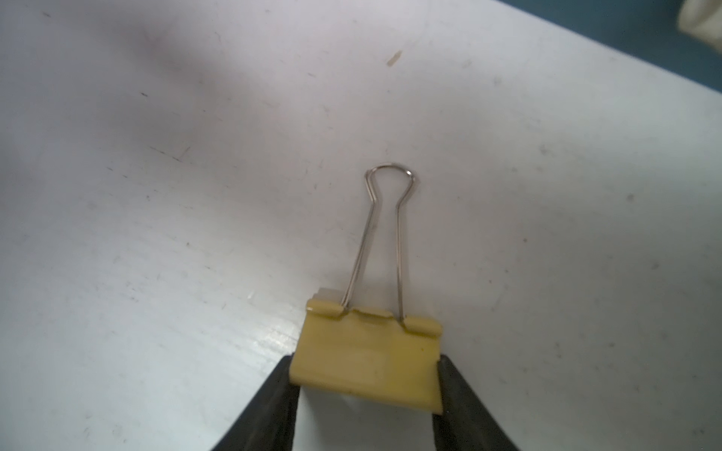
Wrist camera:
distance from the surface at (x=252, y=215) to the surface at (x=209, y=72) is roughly 6 centimeters
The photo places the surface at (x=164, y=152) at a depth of 11 centimeters.
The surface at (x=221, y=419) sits 10 centimeters from the camera.
